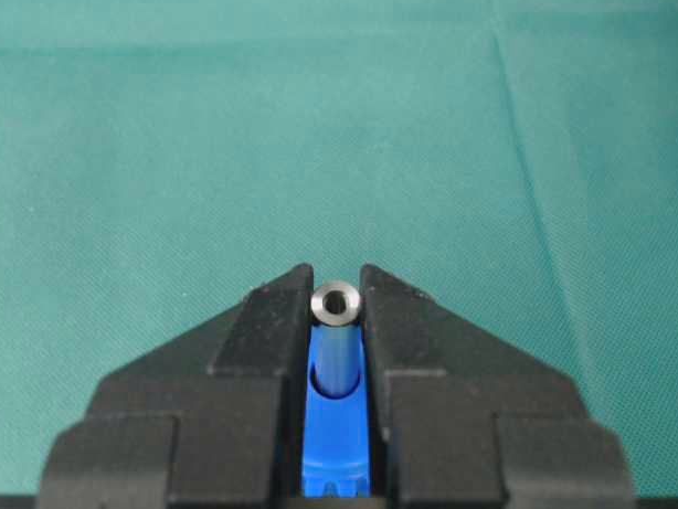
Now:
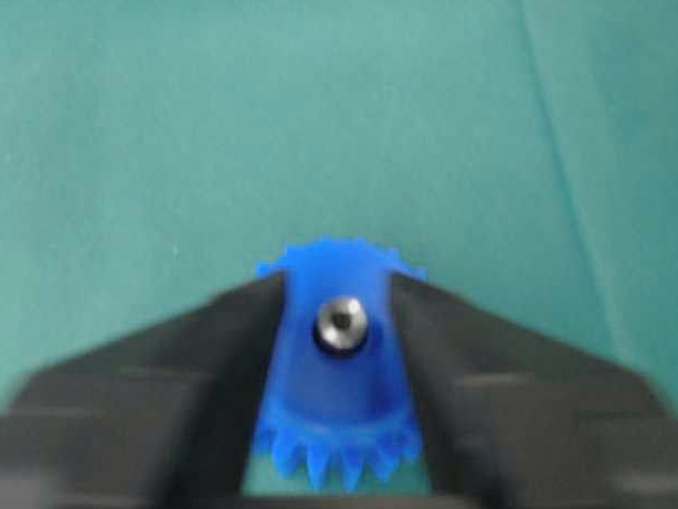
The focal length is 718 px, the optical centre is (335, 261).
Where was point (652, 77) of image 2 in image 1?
[622, 133]
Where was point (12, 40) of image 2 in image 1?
[35, 98]
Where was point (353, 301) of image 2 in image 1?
moved
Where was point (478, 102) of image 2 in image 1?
[463, 156]
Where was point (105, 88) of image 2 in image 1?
[120, 144]
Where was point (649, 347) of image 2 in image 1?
[618, 384]
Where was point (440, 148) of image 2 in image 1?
[427, 199]
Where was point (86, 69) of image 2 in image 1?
[103, 125]
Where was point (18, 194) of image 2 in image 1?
[41, 243]
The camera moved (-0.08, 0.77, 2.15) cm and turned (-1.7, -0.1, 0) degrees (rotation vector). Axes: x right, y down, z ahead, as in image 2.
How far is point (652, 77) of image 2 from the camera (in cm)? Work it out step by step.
Same point in image 1: (622, 133)
Lens distortion: small
Without the rotation = (622, 133) rotated by (1.7, 0.1, 0) degrees = (625, 111)
Shift in y = 111 - 77 = 34 px
Pixels from centre = 111 - 261 = -150 px
Depth = (focal length * move down - pixels from centre * move ahead) / shift = (718 * 0.77 - (-150) * 2.15) / 34 = (552.86 - (-322.5)) / 34 = 875.36 / 34 = 25.7 cm
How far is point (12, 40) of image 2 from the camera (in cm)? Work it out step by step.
Same point in image 1: (35, 98)
Lens distortion: small
Without the rotation = (35, 98) rotated by (1.7, 0.1, 0) degrees = (34, 76)
Shift in y = 76 - 40 = 36 px
Pixels from centre = 76 - 261 = -185 px
Depth = (focal length * move down - pixels from centre * move ahead) / shift = (718 * 0.77 - (-185) * 2.15) / 36 = (552.86 - (-397.75)) / 36 = 950.61 / 36 = 26.4 cm
